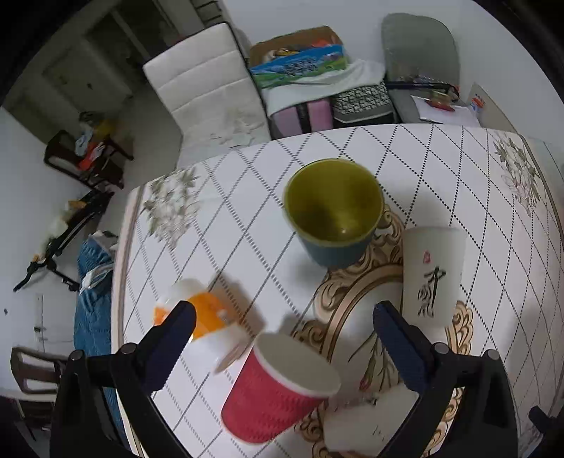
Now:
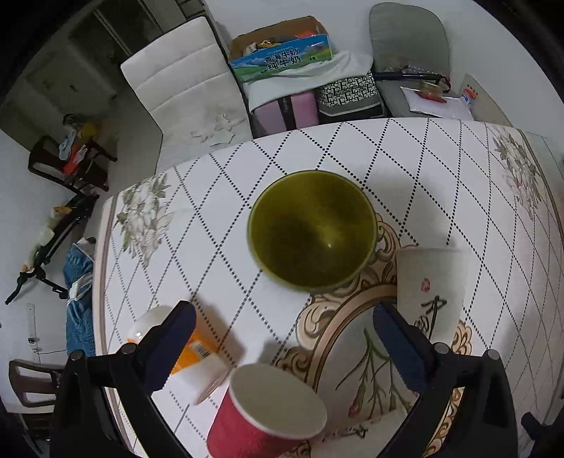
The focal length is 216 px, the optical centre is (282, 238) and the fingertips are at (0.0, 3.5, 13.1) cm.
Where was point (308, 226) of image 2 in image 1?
[329, 207]
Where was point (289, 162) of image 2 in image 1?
[310, 160]
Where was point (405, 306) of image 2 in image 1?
[410, 283]
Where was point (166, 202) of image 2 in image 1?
[195, 191]
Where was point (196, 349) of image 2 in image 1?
[221, 317]
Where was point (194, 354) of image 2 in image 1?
[219, 320]
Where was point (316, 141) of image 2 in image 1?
[333, 142]
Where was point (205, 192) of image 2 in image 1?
[233, 183]
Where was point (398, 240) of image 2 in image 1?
[404, 227]
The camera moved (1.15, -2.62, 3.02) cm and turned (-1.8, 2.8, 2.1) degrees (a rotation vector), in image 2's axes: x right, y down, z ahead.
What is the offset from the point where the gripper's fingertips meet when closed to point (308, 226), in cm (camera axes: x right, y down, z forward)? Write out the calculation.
Match in image 1: (329, 207)
Lens distortion: small
With the camera's turn undone = (329, 207) rotated by (1.8, -2.8, -2.1) degrees = (317, 199)
Shift in y = 199 - 226 = -27 px
Pixels from centre = 199 - 238 = -39 px
Depth = (focal length * move down - pixels from centre * move ahead) / shift = (216 * (-2.62) - (-39) * 3.02) / (-27) = (-565.92 - (-117.78)) / (-27) = -448.14 / (-27) = 16.6 cm
Right of the camera = (x - centre x) * depth / focal length = (308 - 282) * 16.6 / 216 = 2.0 cm
Down from the camera = (y - centre y) * depth / focal length = (226 - 238) * 16.6 / 216 = -0.9 cm
Offset = (right, down, depth) - fingertips = (2.0, -0.9, 16.6) - (0.0, 3.5, 13.1) = (2.0, -4.4, 3.5) cm
Between the fingers? no
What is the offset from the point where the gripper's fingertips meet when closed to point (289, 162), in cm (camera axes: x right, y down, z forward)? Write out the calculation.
Match in image 1: (310, 160)
Lens distortion: too large to triangulate
Depth by eye: about 24.7 cm
Right of the camera: about 0.8 cm
Down from the camera: about -9.0 cm
Offset = (right, down, depth) - fingertips = (0.8, -9.0, 24.7) - (0.0, 3.5, 13.1) = (0.8, -12.5, 11.6) cm
Between the fingers? no
